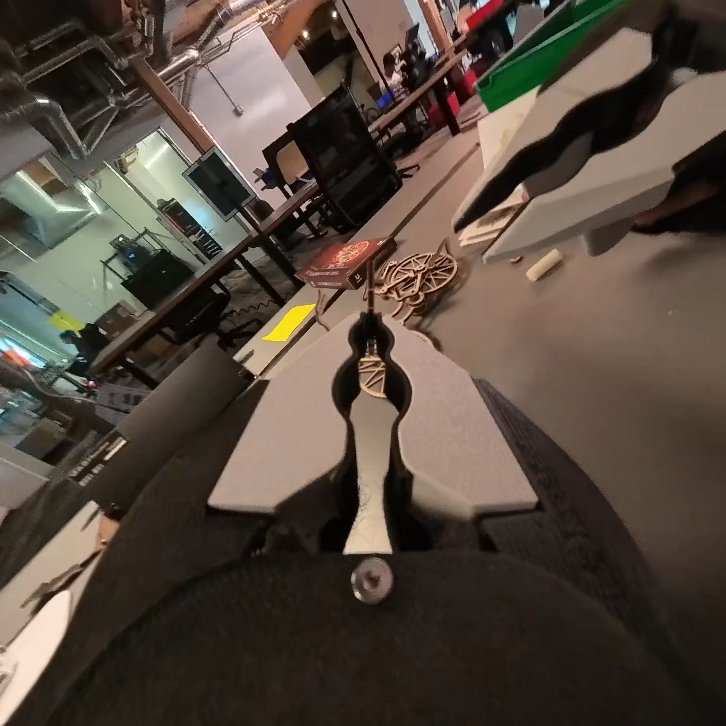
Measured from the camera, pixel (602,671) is 4.2 centimeters away.
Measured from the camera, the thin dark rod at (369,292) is 14.3 centimeters away.
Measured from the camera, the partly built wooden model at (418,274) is 32.0 centimeters away.
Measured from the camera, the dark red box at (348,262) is 49.8 centimeters away.
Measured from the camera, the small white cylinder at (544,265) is 24.4 centimeters away.
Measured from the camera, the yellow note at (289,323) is 53.2 centimeters away.
